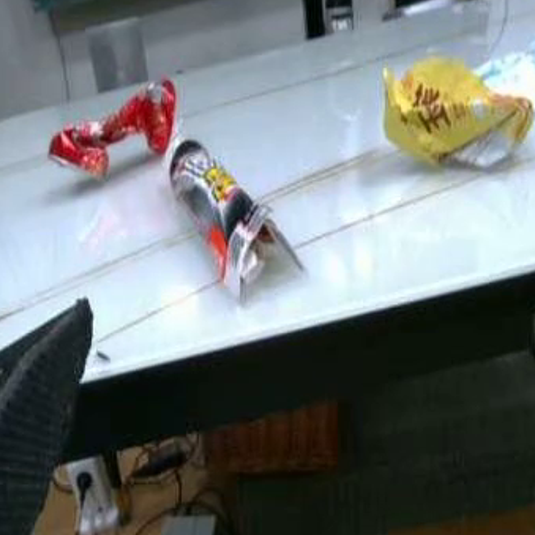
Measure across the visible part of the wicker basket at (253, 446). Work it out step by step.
Physical span ~ 28.8 cm
Opposite edges: (205, 453), (338, 434)
Span in the image = sqrt((338 - 205)**2 + (453 - 434)**2) = 134 px
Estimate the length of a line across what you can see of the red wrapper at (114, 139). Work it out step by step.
Physical span ~ 10.9 cm
Opposite edges: (66, 165), (174, 109)
Span in the image = sqrt((174 - 66)**2 + (165 - 109)**2) = 122 px
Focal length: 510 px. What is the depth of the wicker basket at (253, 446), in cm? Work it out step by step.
Distance from the camera = focal length * physical span / span in the image = 510 * 28.8 / 134 = 109.6 cm
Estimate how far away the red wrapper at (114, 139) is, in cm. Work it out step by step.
Distance from the camera = focal length * physical span / span in the image = 510 * 10.9 / 122 = 45.6 cm
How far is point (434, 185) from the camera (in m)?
0.33
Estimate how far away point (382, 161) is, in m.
0.38
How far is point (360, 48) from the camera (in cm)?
75.0
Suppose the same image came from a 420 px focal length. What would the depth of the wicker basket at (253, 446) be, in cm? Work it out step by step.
Distance from the camera = focal length * physical span / span in the image = 420 * 28.8 / 134 = 90.3 cm
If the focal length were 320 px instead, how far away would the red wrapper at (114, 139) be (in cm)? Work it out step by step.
Distance from the camera = focal length * physical span / span in the image = 320 * 10.9 / 122 = 28.6 cm
